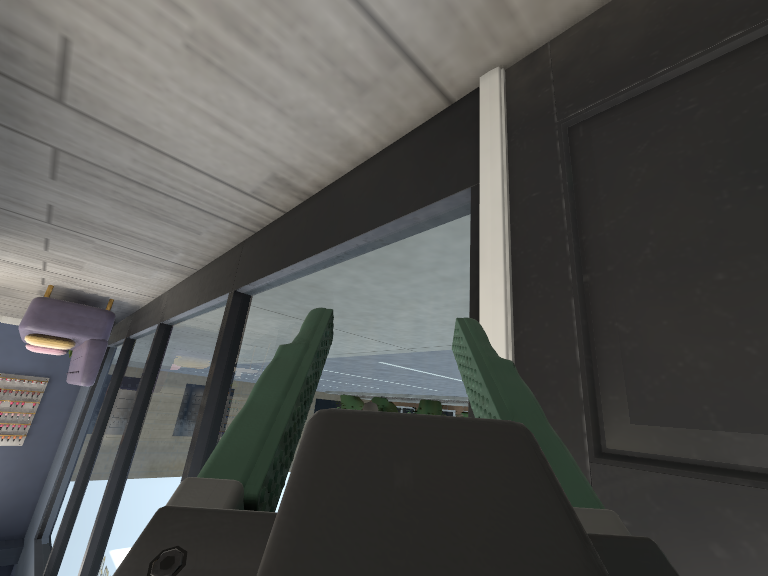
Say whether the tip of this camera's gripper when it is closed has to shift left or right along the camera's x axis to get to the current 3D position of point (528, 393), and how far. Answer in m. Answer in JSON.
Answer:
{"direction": "right", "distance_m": 0.041}

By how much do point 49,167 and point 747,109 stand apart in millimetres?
2108

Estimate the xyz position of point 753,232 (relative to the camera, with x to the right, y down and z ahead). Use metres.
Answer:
(0.467, -0.070, 0.440)

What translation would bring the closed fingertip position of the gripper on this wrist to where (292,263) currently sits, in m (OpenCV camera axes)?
(-0.366, -0.116, 1.209)

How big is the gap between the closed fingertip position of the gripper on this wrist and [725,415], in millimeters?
483

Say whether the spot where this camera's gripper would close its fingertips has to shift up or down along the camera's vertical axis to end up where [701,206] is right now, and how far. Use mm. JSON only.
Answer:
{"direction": "up", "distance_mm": 133}

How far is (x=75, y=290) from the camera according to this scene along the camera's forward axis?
3294 mm

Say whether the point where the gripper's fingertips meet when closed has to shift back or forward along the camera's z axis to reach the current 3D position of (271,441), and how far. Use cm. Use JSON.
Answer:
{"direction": "back", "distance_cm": 8.3}

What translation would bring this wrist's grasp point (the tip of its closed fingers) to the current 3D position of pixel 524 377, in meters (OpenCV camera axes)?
(0.232, 0.131, 0.419)

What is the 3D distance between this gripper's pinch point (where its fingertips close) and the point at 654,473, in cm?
47.8

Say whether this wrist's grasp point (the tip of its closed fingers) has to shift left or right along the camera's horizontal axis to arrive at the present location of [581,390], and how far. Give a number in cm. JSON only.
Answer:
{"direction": "right", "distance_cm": 29.0}

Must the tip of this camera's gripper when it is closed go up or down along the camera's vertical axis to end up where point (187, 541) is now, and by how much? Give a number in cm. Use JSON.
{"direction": "down", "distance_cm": 1.8}

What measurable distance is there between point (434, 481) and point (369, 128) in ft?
3.773

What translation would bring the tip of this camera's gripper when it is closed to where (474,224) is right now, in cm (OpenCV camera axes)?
(19.6, -16.0, 60.3)

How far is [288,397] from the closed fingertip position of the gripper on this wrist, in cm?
7.5

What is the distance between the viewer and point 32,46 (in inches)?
35.86

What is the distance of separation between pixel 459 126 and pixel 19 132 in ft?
5.028

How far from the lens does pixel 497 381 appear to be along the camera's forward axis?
0.374 feet

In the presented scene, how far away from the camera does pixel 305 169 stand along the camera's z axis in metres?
1.282

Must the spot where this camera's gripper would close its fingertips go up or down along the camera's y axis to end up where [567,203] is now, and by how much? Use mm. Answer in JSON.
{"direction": "up", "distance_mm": 172}
